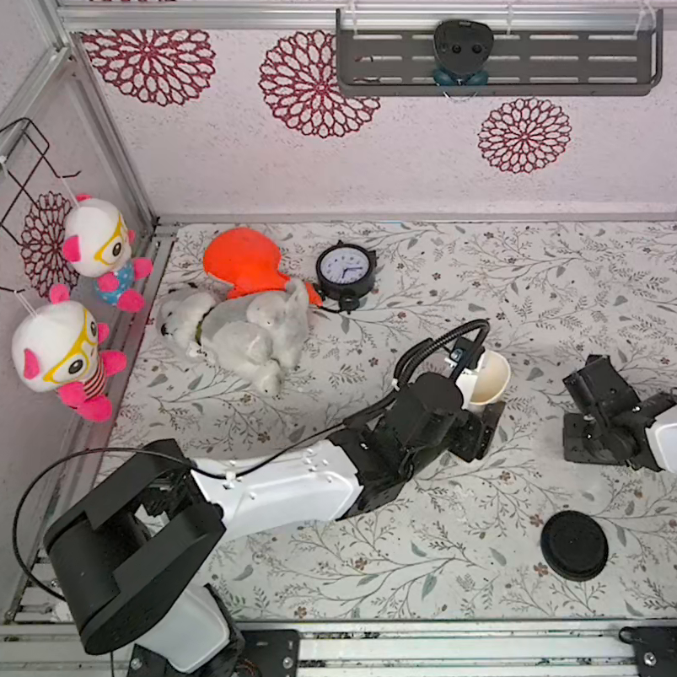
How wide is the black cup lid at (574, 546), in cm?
9.5
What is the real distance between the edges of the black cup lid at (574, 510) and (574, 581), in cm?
9.1
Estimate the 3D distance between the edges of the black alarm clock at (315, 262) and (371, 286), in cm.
11.2
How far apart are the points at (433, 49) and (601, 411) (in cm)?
55.0
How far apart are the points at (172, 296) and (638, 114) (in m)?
0.86
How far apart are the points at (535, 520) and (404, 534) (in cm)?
18.3
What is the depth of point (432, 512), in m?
0.88
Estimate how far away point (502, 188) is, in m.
1.25
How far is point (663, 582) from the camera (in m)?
0.82
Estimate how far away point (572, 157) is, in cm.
118.4
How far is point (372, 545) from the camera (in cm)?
84.9
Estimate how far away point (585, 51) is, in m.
0.96
